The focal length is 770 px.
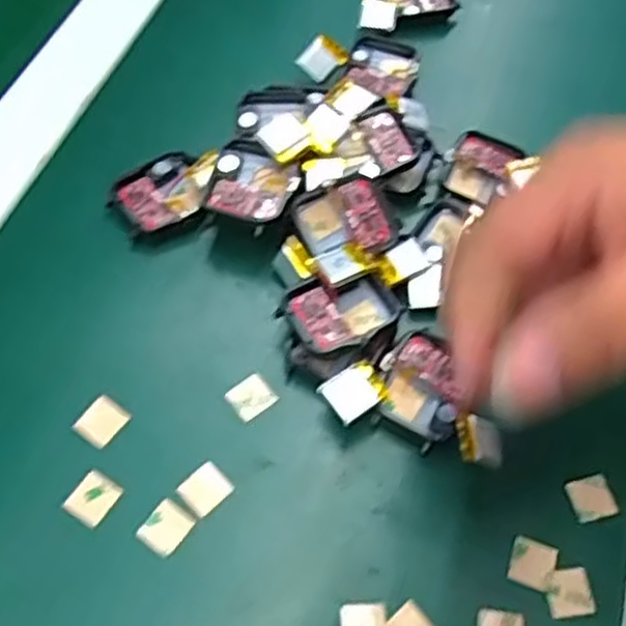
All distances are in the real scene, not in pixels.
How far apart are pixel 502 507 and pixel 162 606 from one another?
13.1 cm

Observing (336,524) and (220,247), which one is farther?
(220,247)

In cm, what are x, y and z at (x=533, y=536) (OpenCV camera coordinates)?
(8.4, 8.5, 29.9)

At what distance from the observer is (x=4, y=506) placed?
0.297m

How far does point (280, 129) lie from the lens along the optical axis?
0.348 m

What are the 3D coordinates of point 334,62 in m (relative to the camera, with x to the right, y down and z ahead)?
(0.011, -0.131, 0.399)

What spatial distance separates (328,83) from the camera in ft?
1.319

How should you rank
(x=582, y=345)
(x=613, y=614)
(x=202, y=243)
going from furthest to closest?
(x=202, y=243) > (x=613, y=614) > (x=582, y=345)

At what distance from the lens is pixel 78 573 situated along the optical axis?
286mm

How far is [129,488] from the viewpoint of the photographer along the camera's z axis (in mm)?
301

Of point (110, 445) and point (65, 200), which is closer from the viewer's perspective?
point (110, 445)

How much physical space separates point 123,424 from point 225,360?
0.048m

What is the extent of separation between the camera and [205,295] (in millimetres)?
345

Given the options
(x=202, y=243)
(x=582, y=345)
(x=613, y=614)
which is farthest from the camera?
(x=202, y=243)

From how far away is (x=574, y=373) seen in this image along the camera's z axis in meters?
0.219

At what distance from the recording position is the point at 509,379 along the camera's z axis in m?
0.221

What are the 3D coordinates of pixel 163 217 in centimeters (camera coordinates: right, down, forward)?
(-6.8, -4.4, 35.2)

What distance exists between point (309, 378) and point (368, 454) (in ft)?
0.131

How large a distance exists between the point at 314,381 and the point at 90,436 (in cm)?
9.1

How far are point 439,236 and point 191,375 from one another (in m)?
0.132

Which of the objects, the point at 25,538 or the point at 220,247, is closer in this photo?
the point at 25,538

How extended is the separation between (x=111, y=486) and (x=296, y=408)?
0.078 metres

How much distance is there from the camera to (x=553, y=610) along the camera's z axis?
0.285 metres
